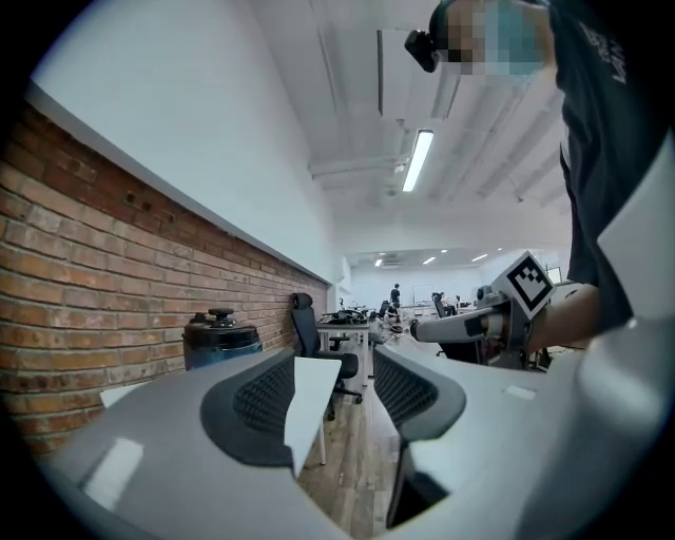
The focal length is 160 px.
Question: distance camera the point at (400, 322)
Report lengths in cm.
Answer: 491.2 centimetres.

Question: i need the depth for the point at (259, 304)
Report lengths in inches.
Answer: 42.3 inches or so.

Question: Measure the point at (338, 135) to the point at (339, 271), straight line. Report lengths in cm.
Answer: Close to 248.5 centimetres.

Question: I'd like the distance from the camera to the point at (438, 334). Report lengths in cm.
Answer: 15.8 centimetres.

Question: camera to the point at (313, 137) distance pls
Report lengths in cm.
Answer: It's 178.0 centimetres away.

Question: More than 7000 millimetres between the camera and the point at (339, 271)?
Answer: no

